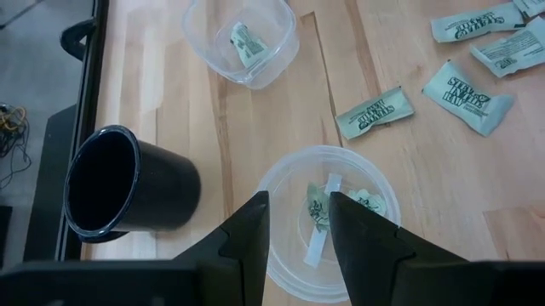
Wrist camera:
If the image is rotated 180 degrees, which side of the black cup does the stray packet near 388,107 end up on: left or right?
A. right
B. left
B
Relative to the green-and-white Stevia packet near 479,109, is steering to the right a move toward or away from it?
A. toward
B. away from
A
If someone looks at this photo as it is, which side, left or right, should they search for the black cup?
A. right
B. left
B
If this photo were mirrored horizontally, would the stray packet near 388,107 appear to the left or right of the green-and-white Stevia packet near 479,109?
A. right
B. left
A
